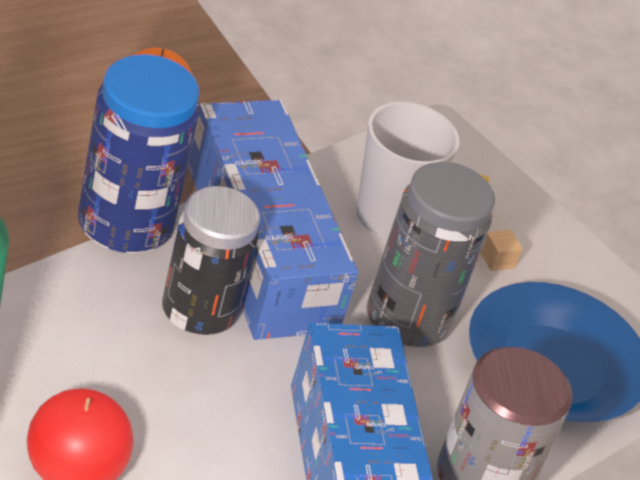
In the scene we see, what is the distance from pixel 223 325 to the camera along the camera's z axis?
1412mm

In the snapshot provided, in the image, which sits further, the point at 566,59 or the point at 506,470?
the point at 566,59

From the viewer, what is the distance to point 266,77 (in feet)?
9.150

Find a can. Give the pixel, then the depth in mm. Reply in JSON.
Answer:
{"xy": [506, 418], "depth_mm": 1276}

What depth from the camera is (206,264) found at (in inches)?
53.50

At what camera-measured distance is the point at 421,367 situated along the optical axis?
144.3 centimetres

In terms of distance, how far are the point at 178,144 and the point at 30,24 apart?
32.4cm

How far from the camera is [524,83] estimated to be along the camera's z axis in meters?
2.918

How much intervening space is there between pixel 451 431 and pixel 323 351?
11.1cm

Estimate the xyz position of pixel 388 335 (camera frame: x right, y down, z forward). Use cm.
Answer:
(5.1, 7.1, 135.8)

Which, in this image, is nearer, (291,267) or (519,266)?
(291,267)

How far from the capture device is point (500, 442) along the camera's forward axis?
1293 millimetres

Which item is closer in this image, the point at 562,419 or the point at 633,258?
the point at 562,419

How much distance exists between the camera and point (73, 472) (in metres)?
1.242

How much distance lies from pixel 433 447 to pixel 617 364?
19.0 cm

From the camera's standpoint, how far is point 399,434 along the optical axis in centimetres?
128.9

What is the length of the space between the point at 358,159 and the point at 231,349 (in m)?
0.271

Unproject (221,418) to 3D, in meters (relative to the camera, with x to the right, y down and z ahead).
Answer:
(-0.074, 0.134, 1.361)
